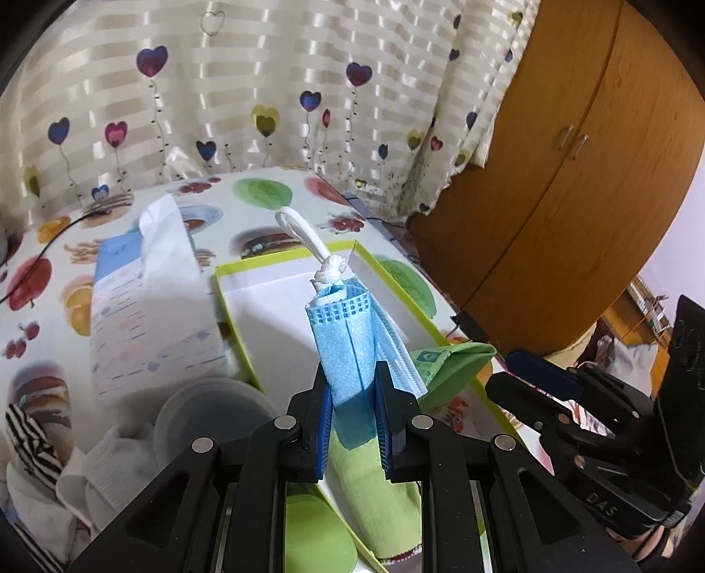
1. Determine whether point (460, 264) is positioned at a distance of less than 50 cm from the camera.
no
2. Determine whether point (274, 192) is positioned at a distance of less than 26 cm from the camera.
no
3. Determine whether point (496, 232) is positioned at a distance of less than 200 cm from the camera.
yes
